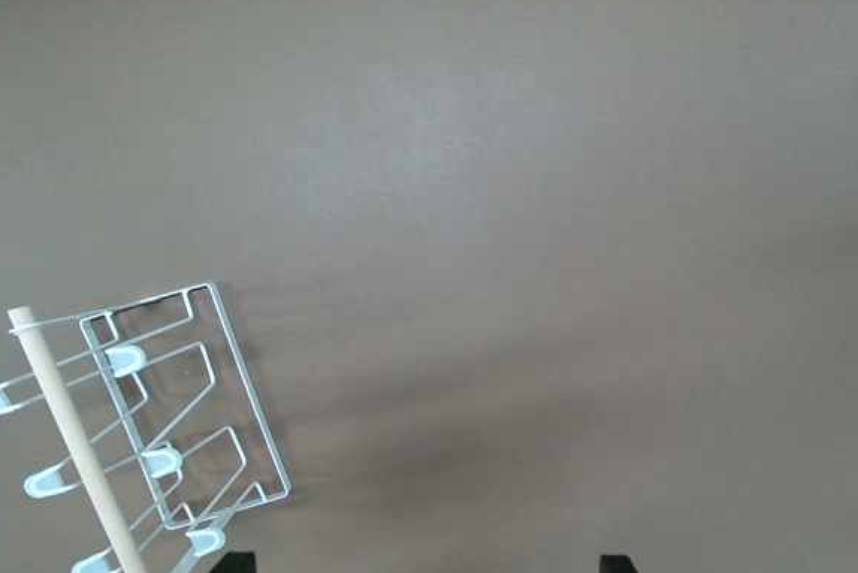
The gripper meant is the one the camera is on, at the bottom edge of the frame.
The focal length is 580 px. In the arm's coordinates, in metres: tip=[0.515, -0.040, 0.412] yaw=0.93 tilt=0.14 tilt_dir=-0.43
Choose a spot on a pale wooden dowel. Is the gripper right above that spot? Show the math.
Pale wooden dowel: pixel (33, 340)
Going straight down, the gripper lands at: (444, 315)
Gap right in the image ≈ -0.271 m
Gap up in the image ≈ 0.022 m (as if seen from straight overhead; perspective puts the point's pixel below the landing spot)
Image right, in the arm's axes = (cos(yaw), sin(yaw)) = (cos(0.93), sin(0.93)) = (0.598, 0.802)
Image up, in the arm's axes = (-sin(yaw), cos(yaw)) = (-0.802, 0.598)
Move = gap right × image right + gap up × image up = -0.271 × (0.598, 0.802) + 0.022 × (-0.802, 0.598) = (-0.180, -0.204) m
New position = tip + move = (0.515, -0.040) + (-0.180, -0.204) = (0.335, -0.244) m
Length of the move = √((-0.180)² + (-0.204)²) = 0.272 m
Lined up (within 0.02 m)? 0.272 ≥ 0.02, so no
